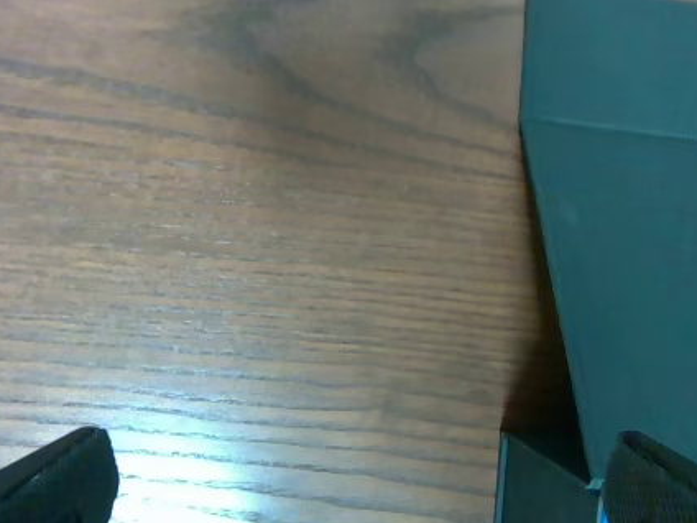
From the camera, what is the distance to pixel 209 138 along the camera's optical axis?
0.854ft

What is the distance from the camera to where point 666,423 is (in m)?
0.209

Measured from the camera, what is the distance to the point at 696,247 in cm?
25.7

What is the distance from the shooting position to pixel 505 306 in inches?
11.01

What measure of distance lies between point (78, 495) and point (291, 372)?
180mm

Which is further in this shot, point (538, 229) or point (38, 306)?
point (538, 229)

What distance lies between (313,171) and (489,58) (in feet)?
0.368

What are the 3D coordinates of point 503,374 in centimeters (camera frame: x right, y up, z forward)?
(8.2, -5.9, 27.9)

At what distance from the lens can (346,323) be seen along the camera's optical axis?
0.267 metres

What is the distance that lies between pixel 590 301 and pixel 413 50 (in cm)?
15.3

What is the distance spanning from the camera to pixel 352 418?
0.875ft

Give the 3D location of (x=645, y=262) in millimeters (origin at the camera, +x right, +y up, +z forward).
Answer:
(140, 0, 248)

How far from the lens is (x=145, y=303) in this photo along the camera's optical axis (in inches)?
10.00

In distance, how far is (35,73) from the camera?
250 millimetres

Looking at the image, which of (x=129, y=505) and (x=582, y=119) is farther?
(x=582, y=119)

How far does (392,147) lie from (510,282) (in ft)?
0.308
